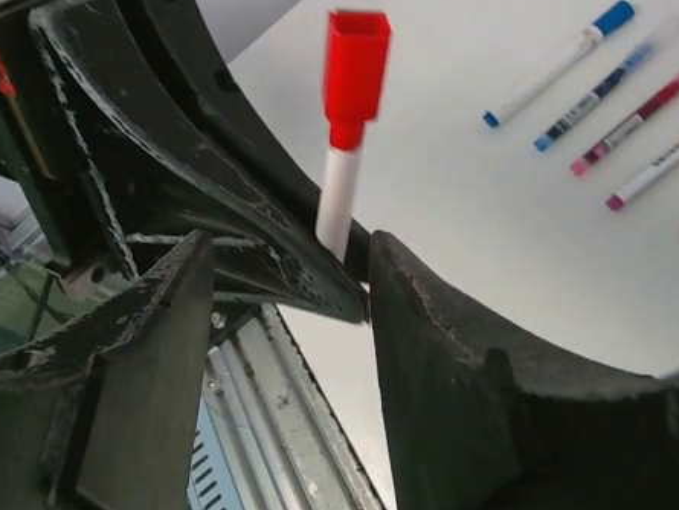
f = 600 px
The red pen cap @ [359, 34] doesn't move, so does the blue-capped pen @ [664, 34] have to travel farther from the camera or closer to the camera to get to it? Closer.
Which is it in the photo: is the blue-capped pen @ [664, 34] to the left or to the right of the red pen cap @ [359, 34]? Right.
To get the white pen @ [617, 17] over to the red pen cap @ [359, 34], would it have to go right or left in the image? Left.
